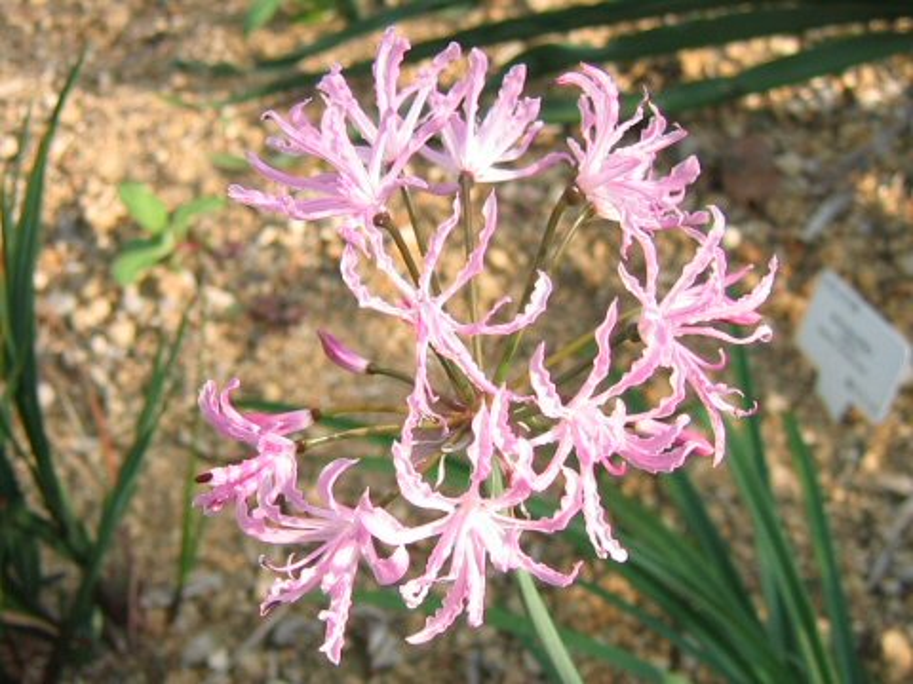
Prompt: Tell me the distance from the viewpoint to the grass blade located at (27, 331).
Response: Roughly 73.9 centimetres from the viewpoint.

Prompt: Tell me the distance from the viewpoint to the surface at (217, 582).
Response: Roughly 86.8 centimetres from the viewpoint.

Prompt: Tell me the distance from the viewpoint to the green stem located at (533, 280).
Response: Roughly 56.2 centimetres from the viewpoint.

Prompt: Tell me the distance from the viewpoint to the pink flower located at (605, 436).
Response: Roughly 52.3 centimetres from the viewpoint.

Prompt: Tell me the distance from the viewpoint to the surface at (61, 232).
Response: Roughly 100.5 centimetres from the viewpoint.

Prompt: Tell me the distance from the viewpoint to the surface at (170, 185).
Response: Roughly 101.8 centimetres from the viewpoint.

